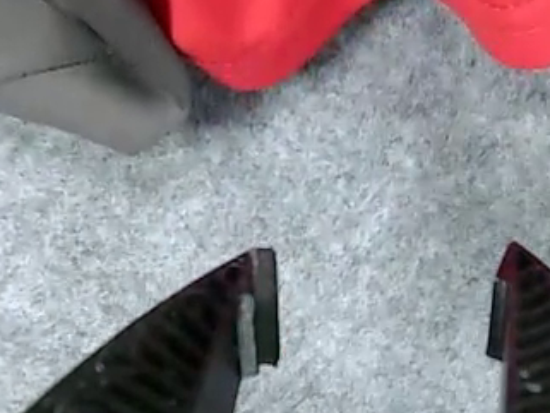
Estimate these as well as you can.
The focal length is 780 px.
The camera sees the point at (326, 245) at a depth of 0.20 meters.
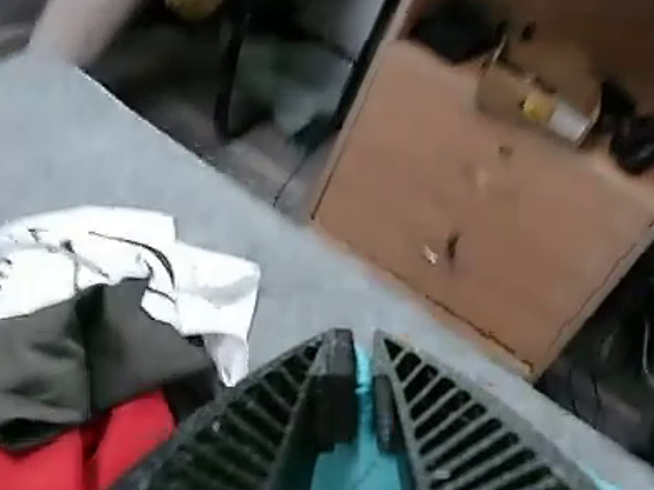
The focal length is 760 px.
The camera sees the point at (626, 370) at a depth of 1.50 meters.
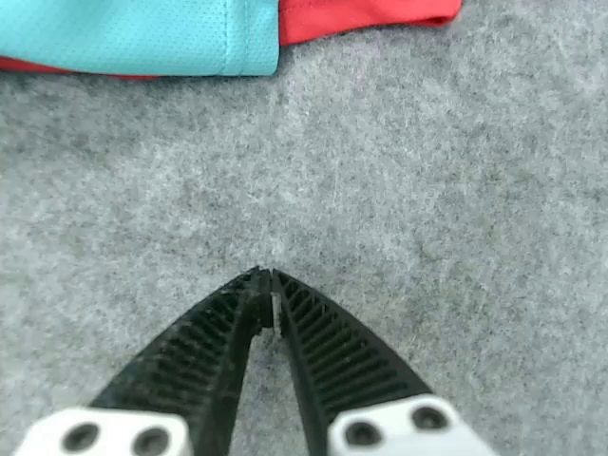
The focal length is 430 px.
The camera sees the teal hem at (143, 38) at a depth of 0.12 meters.
